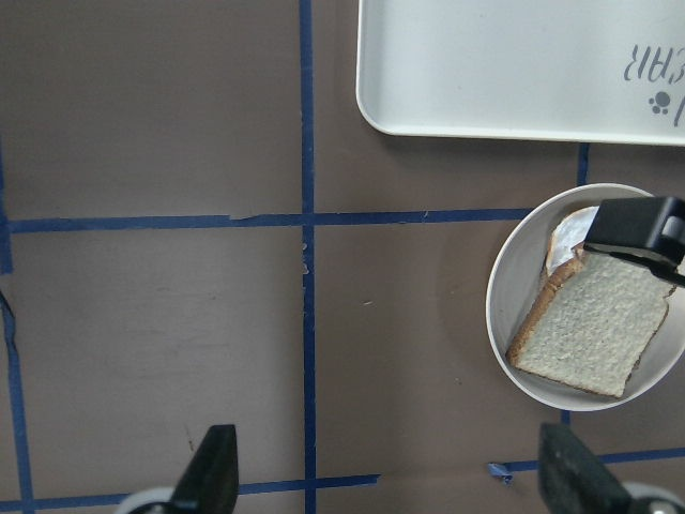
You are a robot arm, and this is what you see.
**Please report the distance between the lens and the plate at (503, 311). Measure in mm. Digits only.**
442

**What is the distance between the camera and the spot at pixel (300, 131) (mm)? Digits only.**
405

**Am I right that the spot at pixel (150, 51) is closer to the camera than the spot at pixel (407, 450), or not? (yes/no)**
yes

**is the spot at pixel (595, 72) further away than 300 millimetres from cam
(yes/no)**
yes

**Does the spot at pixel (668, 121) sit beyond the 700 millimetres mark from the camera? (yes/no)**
no

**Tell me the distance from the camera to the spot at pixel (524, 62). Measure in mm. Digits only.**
415

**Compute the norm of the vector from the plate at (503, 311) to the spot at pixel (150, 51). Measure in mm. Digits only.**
363

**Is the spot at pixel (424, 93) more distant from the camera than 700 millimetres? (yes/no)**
no

